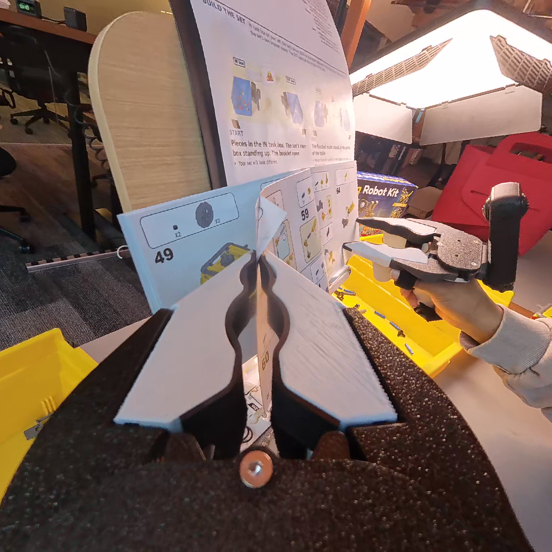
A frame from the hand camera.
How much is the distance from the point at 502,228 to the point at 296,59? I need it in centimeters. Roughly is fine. 26
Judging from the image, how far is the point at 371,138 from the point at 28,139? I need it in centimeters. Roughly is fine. 368
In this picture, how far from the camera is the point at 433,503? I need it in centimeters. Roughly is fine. 5
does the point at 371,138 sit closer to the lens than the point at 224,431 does no
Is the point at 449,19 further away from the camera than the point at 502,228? yes
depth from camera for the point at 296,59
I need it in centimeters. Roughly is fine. 28
